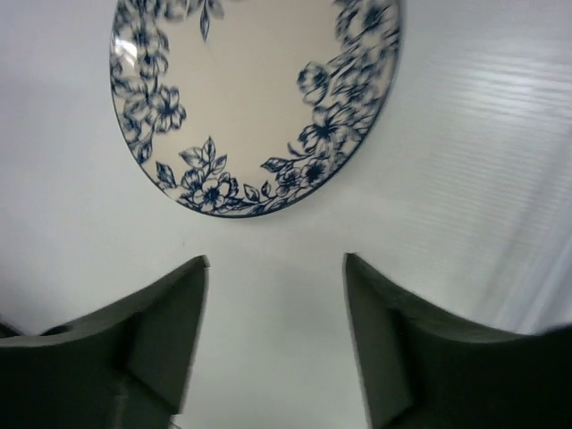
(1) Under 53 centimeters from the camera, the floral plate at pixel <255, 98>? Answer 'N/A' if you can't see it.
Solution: Yes.
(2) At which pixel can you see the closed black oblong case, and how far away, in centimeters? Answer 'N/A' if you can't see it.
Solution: N/A
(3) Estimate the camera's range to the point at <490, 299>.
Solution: 21.5 centimeters.
